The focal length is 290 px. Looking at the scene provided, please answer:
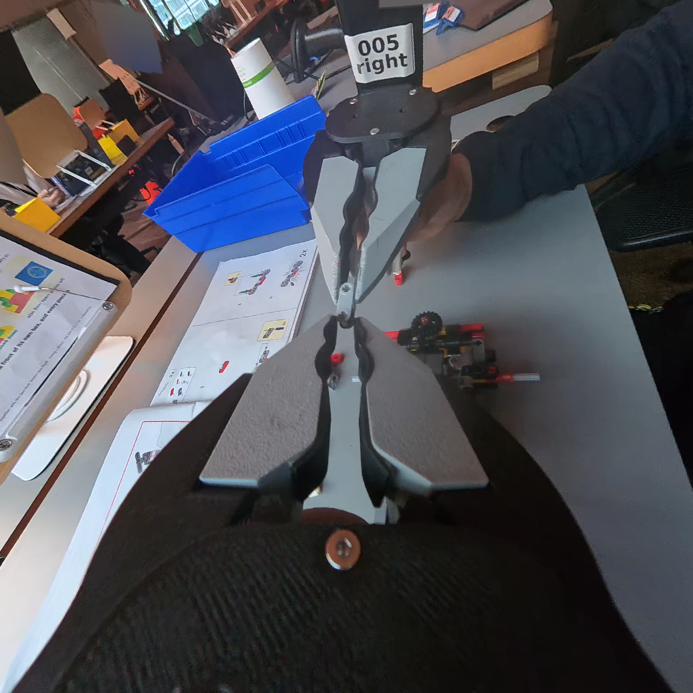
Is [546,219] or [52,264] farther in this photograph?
[52,264]

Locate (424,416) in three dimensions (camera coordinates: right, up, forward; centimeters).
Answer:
(2.1, -1.9, 8.0)

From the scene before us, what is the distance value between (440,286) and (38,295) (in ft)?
1.64

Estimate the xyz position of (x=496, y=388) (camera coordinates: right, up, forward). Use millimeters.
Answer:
(110, -31, 213)

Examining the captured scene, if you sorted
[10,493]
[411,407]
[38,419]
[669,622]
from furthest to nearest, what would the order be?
1. [10,493]
2. [38,419]
3. [669,622]
4. [411,407]

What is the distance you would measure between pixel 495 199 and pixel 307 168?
19.7 cm

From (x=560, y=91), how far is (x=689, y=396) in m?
0.28

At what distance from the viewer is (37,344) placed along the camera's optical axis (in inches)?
13.99

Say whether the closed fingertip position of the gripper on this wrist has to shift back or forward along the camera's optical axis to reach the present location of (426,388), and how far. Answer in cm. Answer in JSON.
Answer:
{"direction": "back", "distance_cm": 6.3}

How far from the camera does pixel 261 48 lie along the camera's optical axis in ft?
1.66

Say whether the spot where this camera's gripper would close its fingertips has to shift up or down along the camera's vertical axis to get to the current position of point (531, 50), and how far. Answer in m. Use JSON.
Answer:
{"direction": "up", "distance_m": 0.379}

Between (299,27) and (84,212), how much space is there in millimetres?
1388

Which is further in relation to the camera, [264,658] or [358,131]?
[358,131]

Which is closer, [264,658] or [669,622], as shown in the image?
[264,658]

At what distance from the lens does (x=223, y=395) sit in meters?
0.09

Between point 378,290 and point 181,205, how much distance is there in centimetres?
36.9

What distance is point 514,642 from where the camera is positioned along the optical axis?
0.04 m

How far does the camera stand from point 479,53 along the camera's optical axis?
398mm

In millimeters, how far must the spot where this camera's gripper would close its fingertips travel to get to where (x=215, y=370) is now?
252

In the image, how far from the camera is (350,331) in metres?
0.30

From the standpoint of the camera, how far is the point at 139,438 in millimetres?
311

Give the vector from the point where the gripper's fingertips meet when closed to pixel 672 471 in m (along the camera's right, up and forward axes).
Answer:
(0.174, -0.081, 0.003)

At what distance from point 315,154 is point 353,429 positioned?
0.661ft

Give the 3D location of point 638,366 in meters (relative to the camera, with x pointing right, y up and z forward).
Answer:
(0.187, -0.013, 0.186)

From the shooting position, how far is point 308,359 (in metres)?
0.10

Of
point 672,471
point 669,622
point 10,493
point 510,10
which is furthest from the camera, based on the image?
point 510,10

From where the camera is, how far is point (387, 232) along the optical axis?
0.487ft
